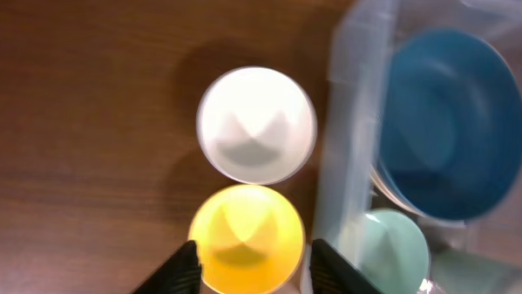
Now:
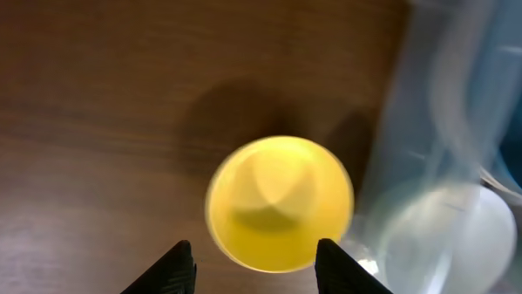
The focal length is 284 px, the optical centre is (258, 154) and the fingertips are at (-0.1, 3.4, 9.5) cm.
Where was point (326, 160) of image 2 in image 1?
[280, 201]
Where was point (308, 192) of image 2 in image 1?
[271, 230]
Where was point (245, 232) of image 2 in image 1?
[222, 267]
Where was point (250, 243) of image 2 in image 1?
[227, 276]
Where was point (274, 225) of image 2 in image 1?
[246, 259]
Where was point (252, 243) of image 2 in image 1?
[228, 276]
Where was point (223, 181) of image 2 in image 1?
[201, 224]
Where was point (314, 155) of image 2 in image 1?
[271, 199]
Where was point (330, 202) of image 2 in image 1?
[288, 236]
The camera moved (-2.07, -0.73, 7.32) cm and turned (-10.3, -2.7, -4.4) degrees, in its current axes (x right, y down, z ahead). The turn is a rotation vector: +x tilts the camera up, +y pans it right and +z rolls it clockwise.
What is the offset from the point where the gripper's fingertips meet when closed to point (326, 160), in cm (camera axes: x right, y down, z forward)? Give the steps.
In image 1: (280, 201)
Lens distortion: small
Without the rotation = (280, 201) rotated by (10.3, 2.7, 4.4) degrees = (291, 152)
Parallax in x = 291 - 326 = -35 px
Pixels from centre = 291 - 258 = 33 px
Depth = (focal length * move right - pixels from centre * move ahead) / parallax = (284 * (-2.07) - 33 * 7.32) / (-35) = (-587.88 - 241.56) / (-35) = -829.44 / (-35) = 23.7 cm
Right of the camera = (x - centre x) * depth / focal length = (326 - 258) * 23.7 / 284 = 5.7 cm
Down from the camera = (y - centre y) * depth / focal length = (160 - 154) * 23.7 / 284 = 0.5 cm
From the fingertips = (right, down, depth) - fingertips = (5.7, 0.5, 23.7) - (-0.1, 3.4, 9.5) = (5.8, -2.9, 14.2) cm
Would the fingertips close on that exact spot? no
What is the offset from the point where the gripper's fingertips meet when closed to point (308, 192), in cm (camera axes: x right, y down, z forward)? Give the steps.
In image 1: (271, 230)
Lens distortion: small
Without the rotation = (271, 230) rotated by (10.3, 2.7, 4.4) degrees = (280, 179)
Parallax in x = 280 - 308 = -28 px
Pixels from centre = 280 - 258 = 22 px
Depth = (focal length * move right - pixels from centre * move ahead) / parallax = (284 * (-2.07) - 22 * 7.32) / (-28) = (-587.88 - 161.04) / (-28) = -748.92 / (-28) = 26.7 cm
Right of the camera = (x - centre x) * depth / focal length = (308 - 258) * 26.7 / 284 = 4.7 cm
Down from the camera = (y - centre y) * depth / focal length = (192 - 154) * 26.7 / 284 = 3.6 cm
From the fingertips = (right, down, depth) - fingertips = (4.7, 3.6, 26.7) - (-0.1, 3.4, 9.5) = (4.8, 0.2, 17.2) cm
Would the fingertips close on that exact spot? no
